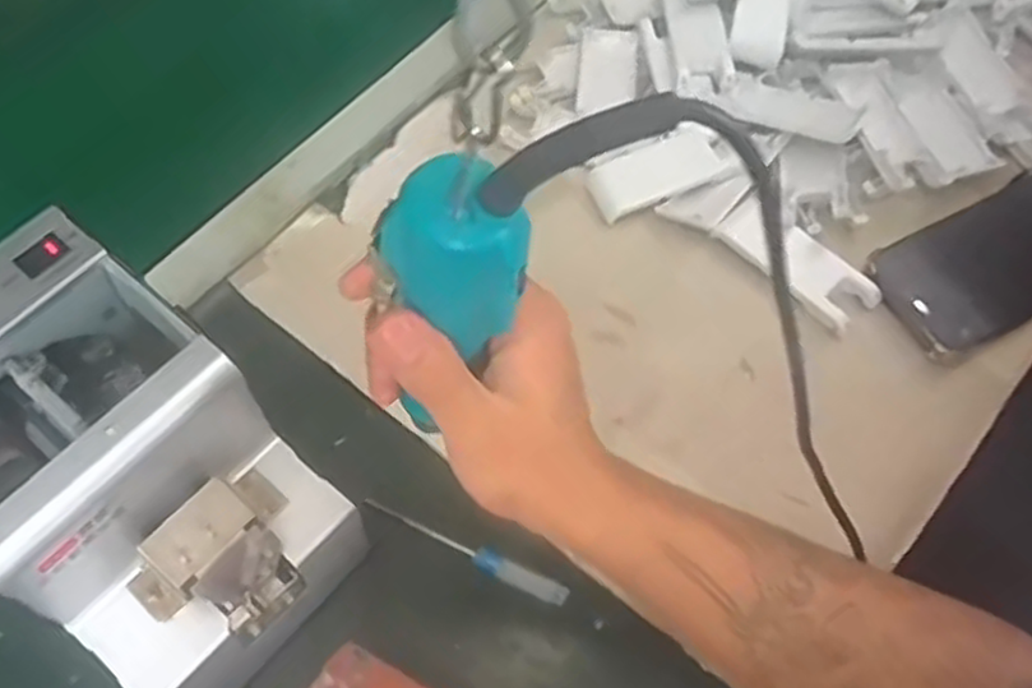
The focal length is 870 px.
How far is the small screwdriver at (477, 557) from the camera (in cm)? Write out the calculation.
Edges: (365, 502), (567, 600)
Physical size across the view: about 12.0 cm
Size in pixels = sqrt((567 - 365)^2 + (600 - 502)^2) = 225 px
Distance from the camera = focal length * physical size / size in pixels = 870 * 12.0 / 225 = 46.4 cm
